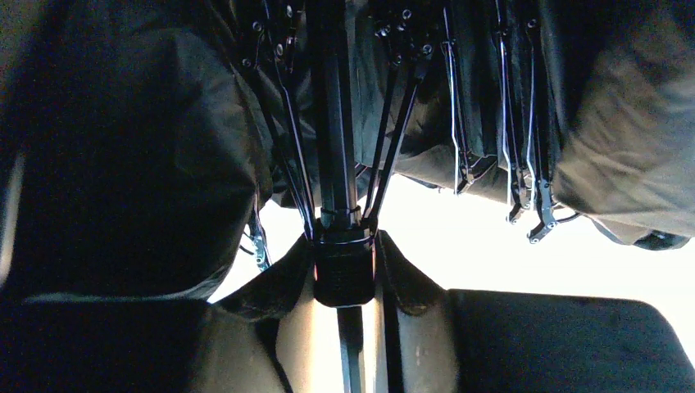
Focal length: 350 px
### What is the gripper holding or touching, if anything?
The black collar around the shaft

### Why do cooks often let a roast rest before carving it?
Resting helps the meat hold on to its juices when it is sliced.

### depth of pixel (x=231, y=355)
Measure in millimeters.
47 millimetres

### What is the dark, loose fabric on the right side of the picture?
It looks like part of the canopy of a partly folded umbrella.

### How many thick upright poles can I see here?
Just one

